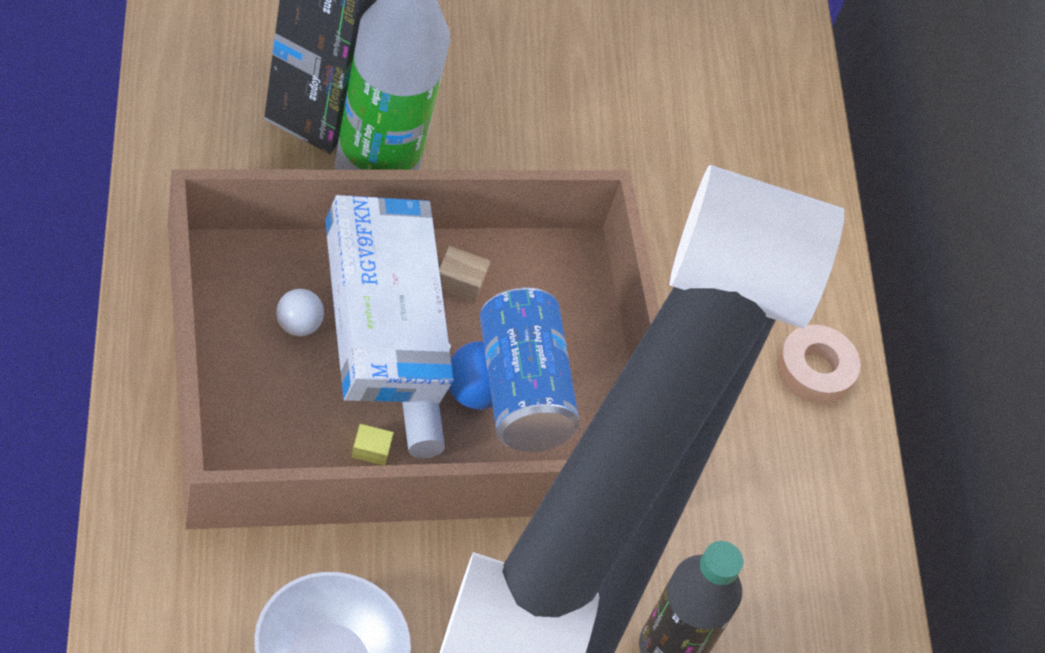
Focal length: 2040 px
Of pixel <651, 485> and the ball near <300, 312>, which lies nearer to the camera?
pixel <651, 485>

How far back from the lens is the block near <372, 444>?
~1.66 metres

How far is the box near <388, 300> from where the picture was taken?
~1.68 metres

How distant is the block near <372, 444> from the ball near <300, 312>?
~0.13 metres

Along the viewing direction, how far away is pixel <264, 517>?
~1.61 metres

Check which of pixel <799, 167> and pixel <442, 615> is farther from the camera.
pixel <799, 167>

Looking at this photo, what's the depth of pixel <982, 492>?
~1.77 metres

